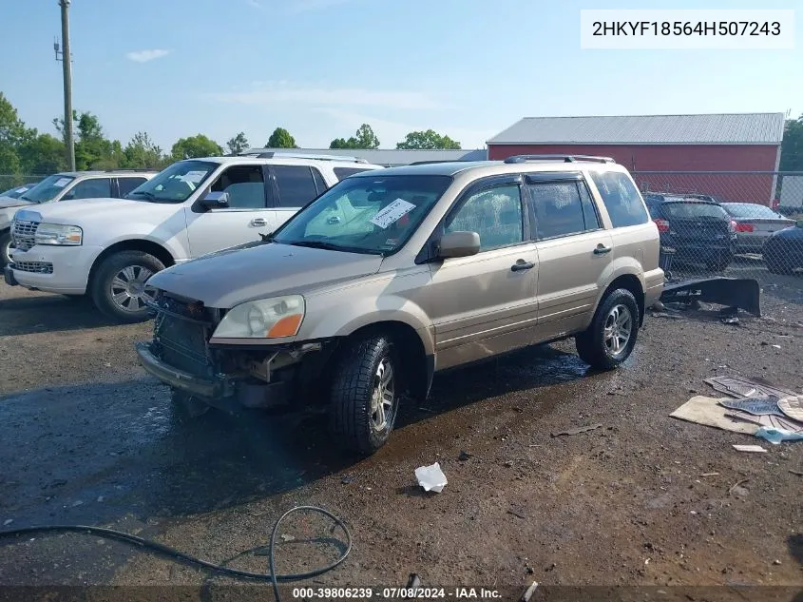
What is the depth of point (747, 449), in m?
4.660
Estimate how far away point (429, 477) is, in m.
4.121
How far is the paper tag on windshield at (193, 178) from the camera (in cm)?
843.4
